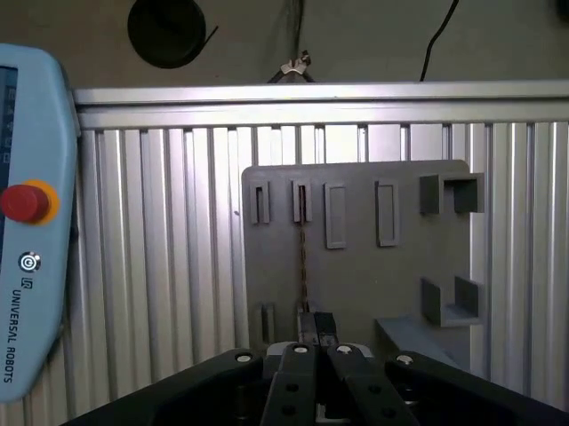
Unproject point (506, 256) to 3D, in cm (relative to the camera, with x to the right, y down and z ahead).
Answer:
(21.0, 3.8, 33.0)

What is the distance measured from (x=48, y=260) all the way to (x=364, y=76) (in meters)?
1.054

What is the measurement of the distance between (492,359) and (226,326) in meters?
0.258

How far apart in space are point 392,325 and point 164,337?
0.680 ft

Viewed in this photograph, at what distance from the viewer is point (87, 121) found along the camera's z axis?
1.023 feet

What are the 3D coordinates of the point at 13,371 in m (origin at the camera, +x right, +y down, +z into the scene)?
(-0.226, 0.129, 0.290)

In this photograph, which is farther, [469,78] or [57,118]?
[469,78]

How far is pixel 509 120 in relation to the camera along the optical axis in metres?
0.324

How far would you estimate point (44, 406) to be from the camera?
1.068ft

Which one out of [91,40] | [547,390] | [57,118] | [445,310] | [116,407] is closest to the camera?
[116,407]

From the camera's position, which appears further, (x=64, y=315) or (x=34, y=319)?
(x=64, y=315)

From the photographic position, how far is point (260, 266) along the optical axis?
0.317 m

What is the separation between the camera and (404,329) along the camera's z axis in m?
0.293

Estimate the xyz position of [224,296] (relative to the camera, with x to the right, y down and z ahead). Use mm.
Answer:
(-56, 74, 325)

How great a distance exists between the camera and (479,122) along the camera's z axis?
324mm

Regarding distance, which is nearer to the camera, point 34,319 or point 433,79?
point 34,319

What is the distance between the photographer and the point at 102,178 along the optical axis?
1.045ft

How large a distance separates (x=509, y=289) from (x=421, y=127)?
0.176 m

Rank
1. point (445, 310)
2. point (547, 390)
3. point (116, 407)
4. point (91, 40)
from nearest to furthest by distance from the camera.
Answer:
point (116, 407), point (445, 310), point (547, 390), point (91, 40)

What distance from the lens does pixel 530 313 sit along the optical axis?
33.4cm

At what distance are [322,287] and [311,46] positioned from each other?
98.9 cm

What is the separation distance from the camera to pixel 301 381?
9.2 cm

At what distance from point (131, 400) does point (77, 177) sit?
0.943 feet
